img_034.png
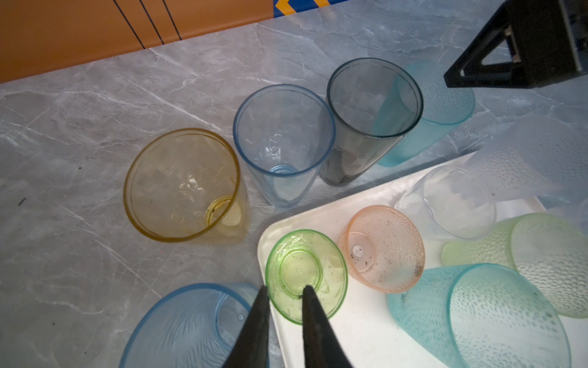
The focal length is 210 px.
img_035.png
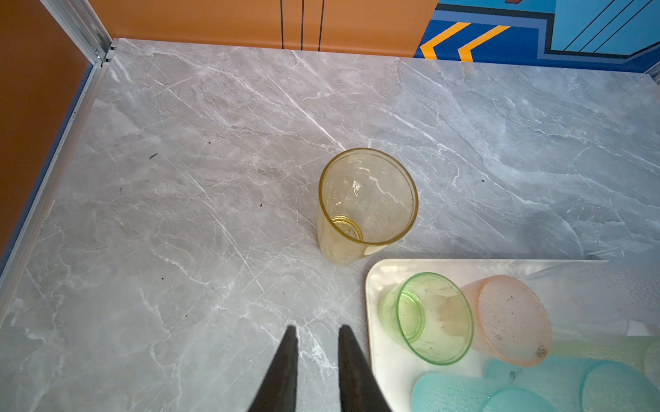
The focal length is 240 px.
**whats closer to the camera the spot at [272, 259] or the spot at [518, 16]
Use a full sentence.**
Measured from the camera, the closer of the spot at [272, 259] and the spot at [518, 16] is the spot at [272, 259].

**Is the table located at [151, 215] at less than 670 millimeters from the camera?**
Yes

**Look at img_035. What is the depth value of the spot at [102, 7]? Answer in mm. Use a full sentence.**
The camera sees the spot at [102, 7] at a depth of 389 millimeters.

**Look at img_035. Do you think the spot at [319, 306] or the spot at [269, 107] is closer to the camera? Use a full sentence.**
Measured from the camera, the closer of the spot at [319, 306] and the spot at [269, 107] is the spot at [319, 306].

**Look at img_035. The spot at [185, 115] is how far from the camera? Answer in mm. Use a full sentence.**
The spot at [185, 115] lies at roughly 368 millimeters from the camera.

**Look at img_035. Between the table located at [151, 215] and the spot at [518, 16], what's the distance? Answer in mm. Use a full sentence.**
The table located at [151, 215] and the spot at [518, 16] sit about 701 millimeters from each other.

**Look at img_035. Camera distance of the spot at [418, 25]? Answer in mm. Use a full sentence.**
The distance between the lens and the spot at [418, 25] is 463 millimeters.

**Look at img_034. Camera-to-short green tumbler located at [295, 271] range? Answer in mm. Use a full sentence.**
The distance between the lens and the short green tumbler located at [295, 271] is 253 millimeters.

